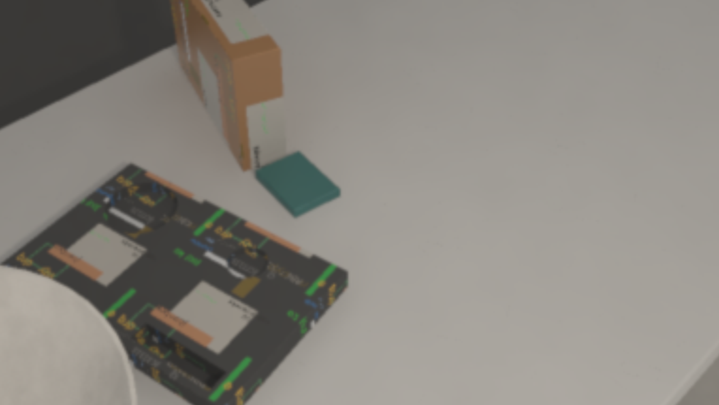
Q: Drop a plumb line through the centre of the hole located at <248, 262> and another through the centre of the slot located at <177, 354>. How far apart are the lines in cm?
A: 9 centimeters
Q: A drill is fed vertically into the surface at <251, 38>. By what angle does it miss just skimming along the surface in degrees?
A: 90 deg
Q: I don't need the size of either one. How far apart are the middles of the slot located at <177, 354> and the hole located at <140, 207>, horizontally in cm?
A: 14 centimeters
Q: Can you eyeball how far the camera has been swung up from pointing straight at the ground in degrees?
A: 47 deg
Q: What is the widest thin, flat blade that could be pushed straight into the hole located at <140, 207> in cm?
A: 5 centimeters
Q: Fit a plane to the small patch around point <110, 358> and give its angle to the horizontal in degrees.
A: 59 deg
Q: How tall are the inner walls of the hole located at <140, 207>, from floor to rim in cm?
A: 1 centimeter
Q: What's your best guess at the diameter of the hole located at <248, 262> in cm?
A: 3 centimeters
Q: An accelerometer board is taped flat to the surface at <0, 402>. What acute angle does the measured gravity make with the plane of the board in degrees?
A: 46 deg
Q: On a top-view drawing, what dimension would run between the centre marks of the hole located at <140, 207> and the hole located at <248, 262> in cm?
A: 10 centimeters
